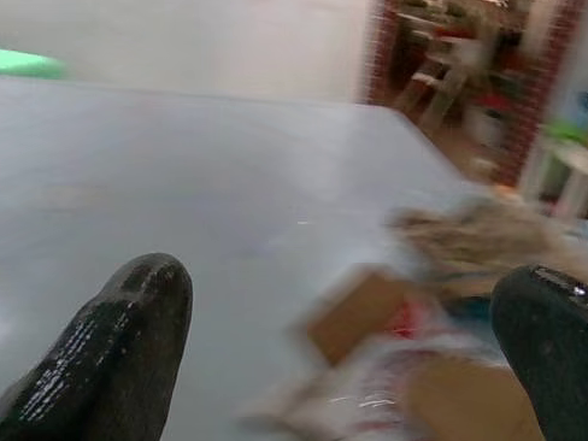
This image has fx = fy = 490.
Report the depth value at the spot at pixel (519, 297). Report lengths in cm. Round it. The depth is 9 centimetres.
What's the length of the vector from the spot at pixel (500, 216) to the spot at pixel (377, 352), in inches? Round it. About 6 inches.
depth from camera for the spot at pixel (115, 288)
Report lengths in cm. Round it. 8 centimetres, roughly.
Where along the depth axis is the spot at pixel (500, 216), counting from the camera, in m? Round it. I'd say 0.35 metres.
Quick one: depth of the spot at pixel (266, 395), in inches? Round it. It's about 9 inches away.
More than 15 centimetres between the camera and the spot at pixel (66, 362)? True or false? False
